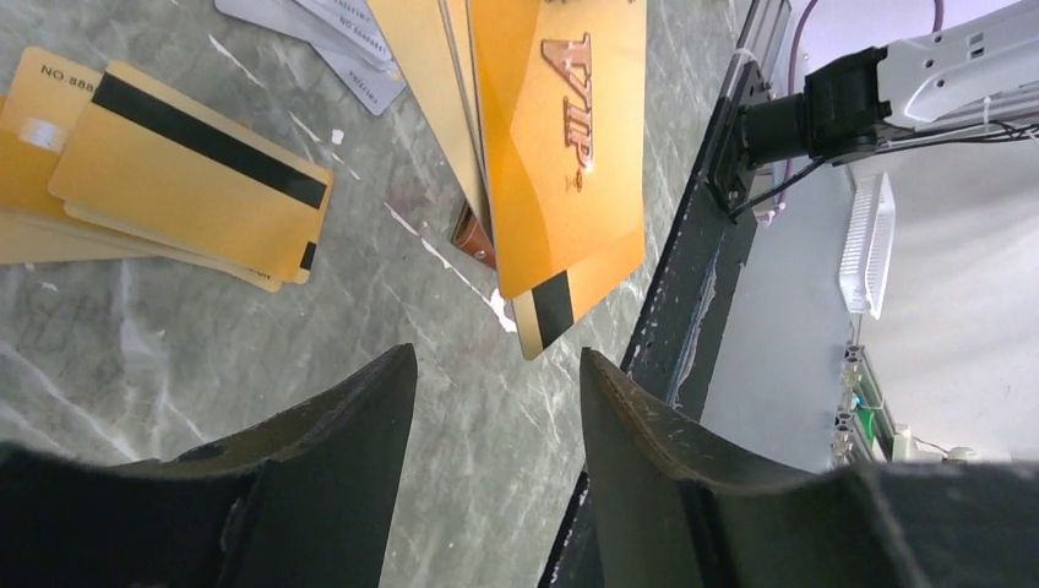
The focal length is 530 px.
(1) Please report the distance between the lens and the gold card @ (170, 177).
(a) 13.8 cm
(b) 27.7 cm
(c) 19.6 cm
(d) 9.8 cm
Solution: c
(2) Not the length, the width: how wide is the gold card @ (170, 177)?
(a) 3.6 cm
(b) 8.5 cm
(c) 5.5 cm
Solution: c
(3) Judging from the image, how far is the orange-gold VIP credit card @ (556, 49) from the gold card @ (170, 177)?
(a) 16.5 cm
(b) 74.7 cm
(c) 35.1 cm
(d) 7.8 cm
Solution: a
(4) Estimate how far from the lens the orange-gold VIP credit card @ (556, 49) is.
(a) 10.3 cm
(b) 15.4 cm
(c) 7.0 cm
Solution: a
